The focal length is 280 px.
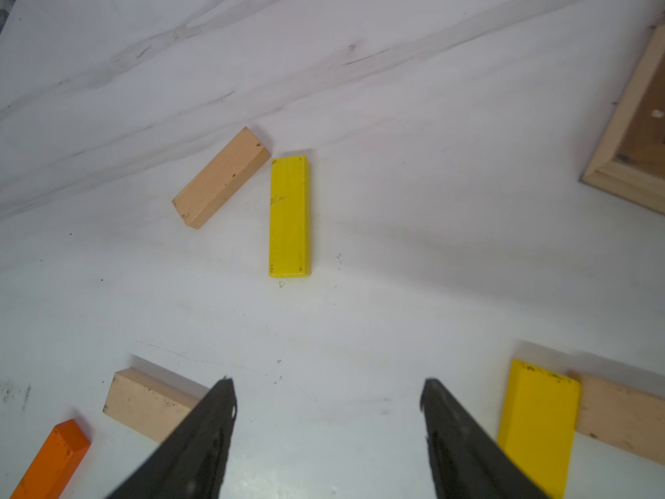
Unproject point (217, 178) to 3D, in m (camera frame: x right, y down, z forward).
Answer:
(-0.097, -0.056, 0.230)

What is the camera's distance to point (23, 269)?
27.2 cm

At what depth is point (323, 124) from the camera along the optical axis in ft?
0.770

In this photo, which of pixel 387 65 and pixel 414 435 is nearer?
pixel 414 435

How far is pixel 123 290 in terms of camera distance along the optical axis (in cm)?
24.4

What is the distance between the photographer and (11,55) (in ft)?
1.117

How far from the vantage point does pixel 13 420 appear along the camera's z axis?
243mm

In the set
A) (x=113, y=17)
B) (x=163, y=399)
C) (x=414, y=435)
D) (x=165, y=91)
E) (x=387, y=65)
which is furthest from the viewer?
(x=113, y=17)

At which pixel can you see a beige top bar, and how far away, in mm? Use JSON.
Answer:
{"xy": [653, 428], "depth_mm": 150}

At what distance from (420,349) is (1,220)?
1.438 ft

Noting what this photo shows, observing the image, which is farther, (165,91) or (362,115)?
(165,91)

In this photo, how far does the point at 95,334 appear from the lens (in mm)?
242

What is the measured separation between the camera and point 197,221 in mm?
231

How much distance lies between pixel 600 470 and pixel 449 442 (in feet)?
0.497

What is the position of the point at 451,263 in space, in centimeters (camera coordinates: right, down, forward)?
(8.2, 0.9, 19.6)

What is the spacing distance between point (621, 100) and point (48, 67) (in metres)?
0.568

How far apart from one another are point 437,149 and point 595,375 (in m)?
0.164

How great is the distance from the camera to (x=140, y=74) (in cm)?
28.8
